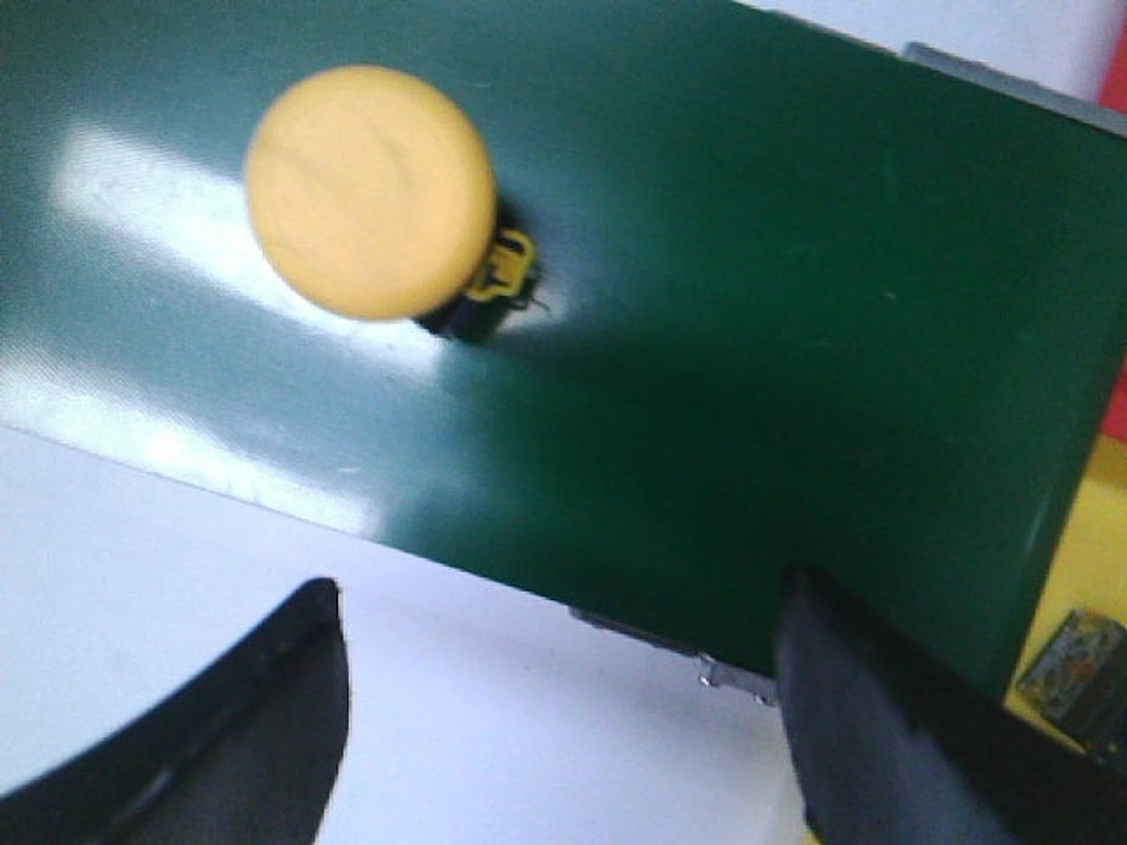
If the yellow button near x=367, y=192 and the belt near x=740, y=352 traded places in a tray, with the yellow button near x=367, y=192 moving to where the belt near x=740, y=352 is, which way in the image would the yellow button near x=367, y=192 move, right or left?
A: right
B: left
A
If the column index for the belt near x=740, y=352 were accidentally copied from the yellow button near x=367, y=192, would it be too small or too large, with columns numbered left to right?
A: too small
B: too large
A
If a banner gradually covered the image from the bottom up, which of the yellow button near x=367, y=192 or the belt near x=740, y=352 would be hidden first?
A: the yellow button
B: the belt
B
